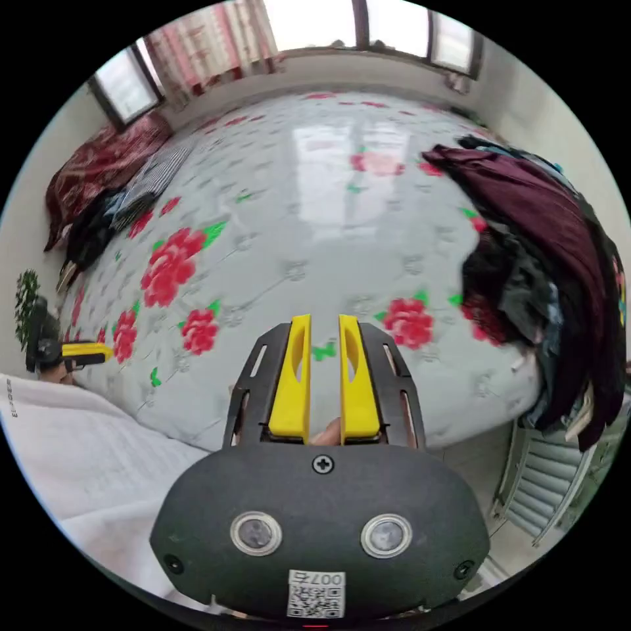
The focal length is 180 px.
Question: depth of the surface at (427, 202)
Tell me briefly.
Answer: Roughly 12.3 inches.

Question: depth of the surface at (422, 374)
Tell me briefly.
Answer: Roughly 9.3 inches.

Question: depth of the surface at (221, 278)
Tell me briefly.
Answer: Roughly 11.8 inches.

Question: depth of the surface at (300, 233)
Tell me briefly.
Answer: Roughly 12.1 inches.

Question: depth of the surface at (179, 224)
Tell me briefly.
Answer: Roughly 14.1 inches.

